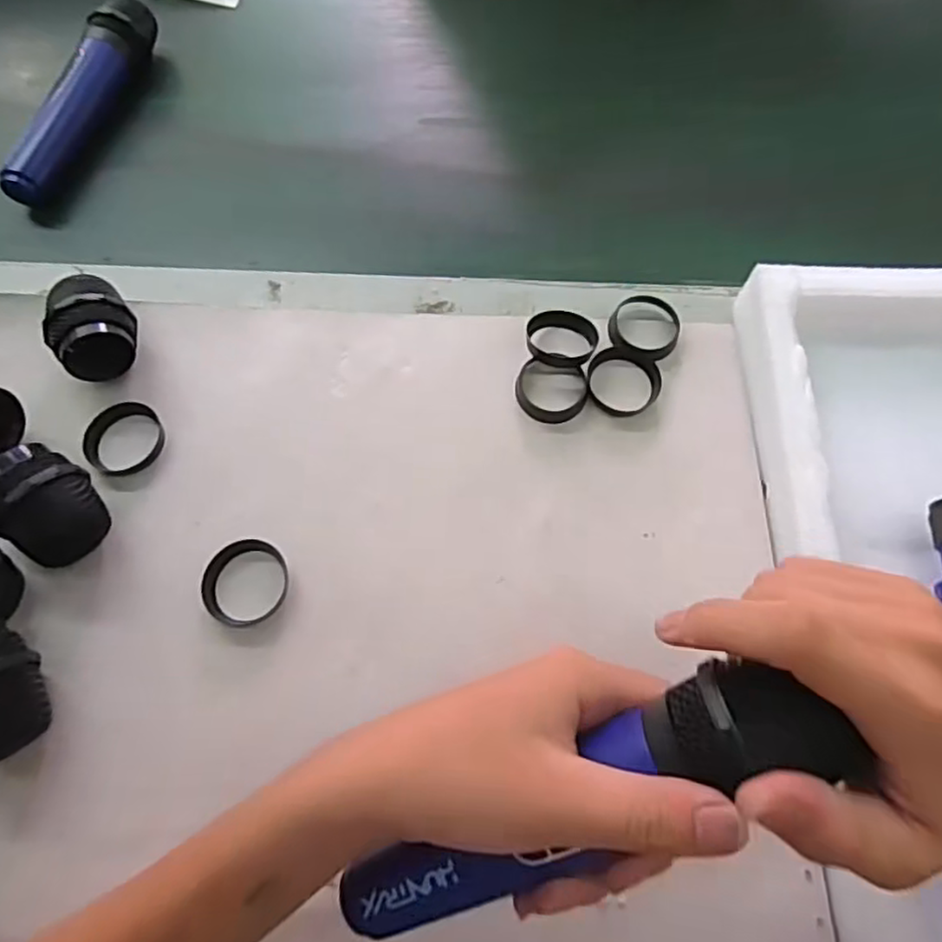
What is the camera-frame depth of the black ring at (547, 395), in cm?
39.6
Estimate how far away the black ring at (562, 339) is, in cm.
41.0
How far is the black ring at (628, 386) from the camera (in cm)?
40.0
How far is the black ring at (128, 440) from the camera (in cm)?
39.3
